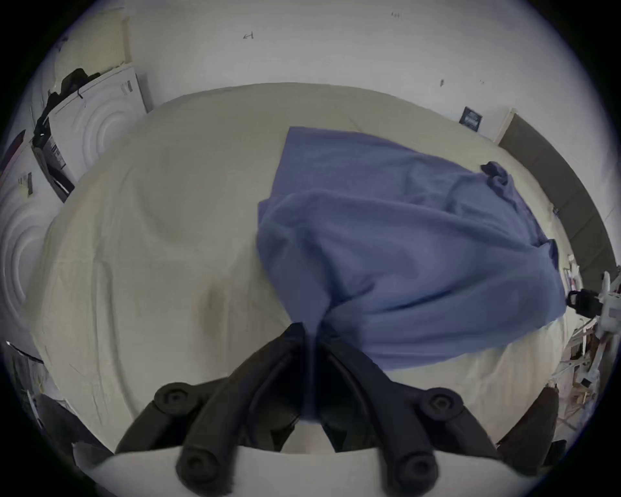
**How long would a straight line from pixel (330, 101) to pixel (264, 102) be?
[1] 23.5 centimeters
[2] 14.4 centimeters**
2

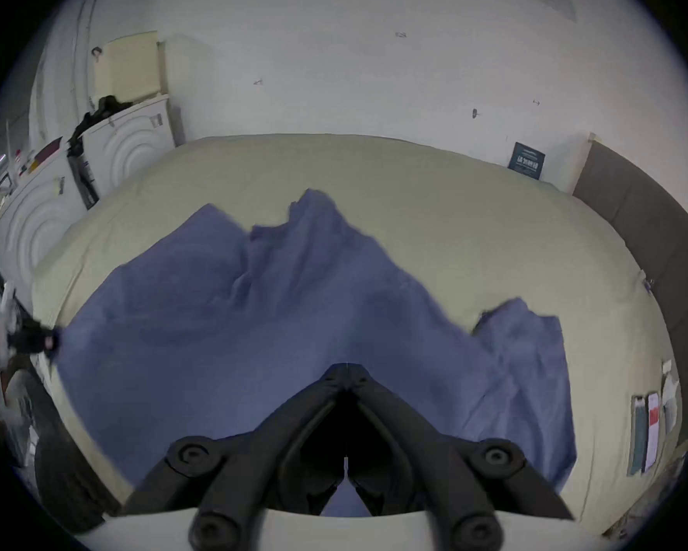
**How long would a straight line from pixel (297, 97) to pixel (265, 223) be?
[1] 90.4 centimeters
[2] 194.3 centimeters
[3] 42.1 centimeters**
1

